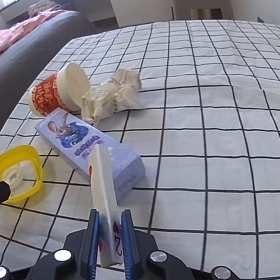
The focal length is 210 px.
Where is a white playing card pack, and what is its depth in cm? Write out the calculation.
Pixel: (106, 197)
Endpoints: (93, 206), (117, 204)
Apparent size = √((117 - 93)² + (206 - 204)²) = 24 px
Physical size ≈ 1.4 cm
Distance = focal length · physical size / apparent size = 210 · 1.4 / 24 = 12.2 cm
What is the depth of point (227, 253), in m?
0.13
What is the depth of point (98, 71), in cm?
37.3
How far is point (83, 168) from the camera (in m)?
0.19
